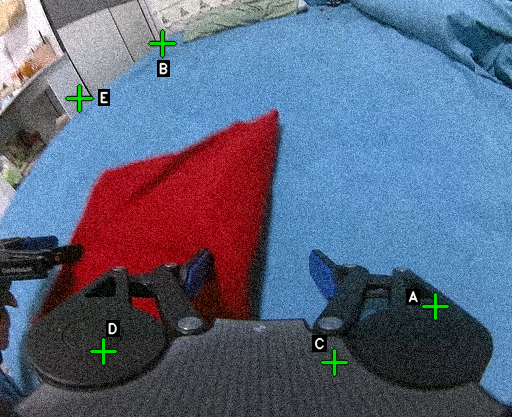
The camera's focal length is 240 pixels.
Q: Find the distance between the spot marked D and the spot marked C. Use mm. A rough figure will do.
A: About 58 mm
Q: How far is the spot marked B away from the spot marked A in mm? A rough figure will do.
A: About 1697 mm
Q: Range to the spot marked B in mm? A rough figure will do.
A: About 1152 mm
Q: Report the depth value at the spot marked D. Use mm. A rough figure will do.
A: About 43 mm
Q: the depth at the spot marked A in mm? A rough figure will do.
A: About 58 mm
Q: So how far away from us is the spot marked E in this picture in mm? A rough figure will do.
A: About 1018 mm
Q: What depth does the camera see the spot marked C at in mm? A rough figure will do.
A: About 47 mm
